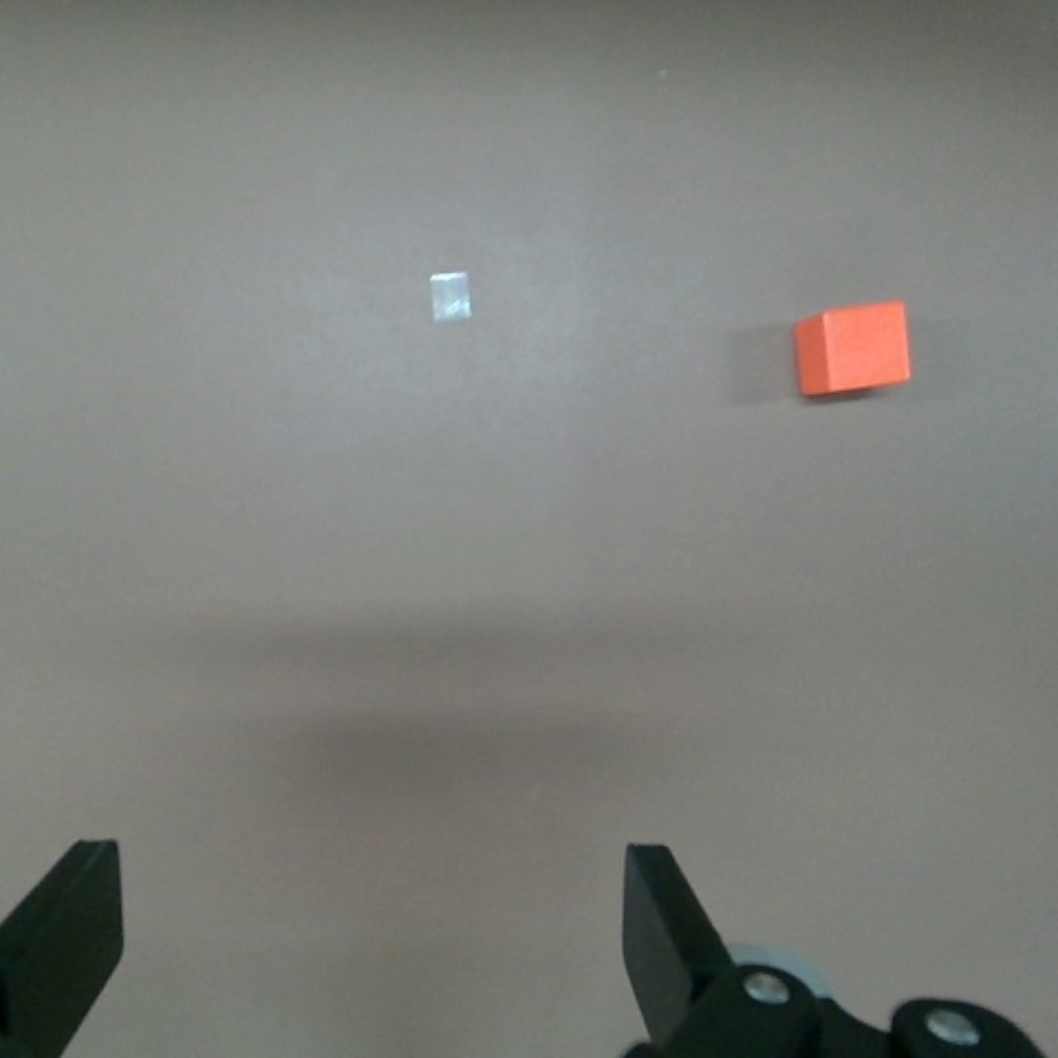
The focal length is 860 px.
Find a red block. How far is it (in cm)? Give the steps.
Pixel: (851, 347)
Endpoints: (847, 306), (858, 389)
Size in pixels = sqrt((858 - 847)^2 + (389 - 306)^2) = 84 px
True size: about 5.1 cm
Depth = focal length * true size / size in pixels = 860 * 5.1 / 84 = 52.2 cm
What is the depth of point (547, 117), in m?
0.554
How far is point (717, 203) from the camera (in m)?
0.556
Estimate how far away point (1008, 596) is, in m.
0.576
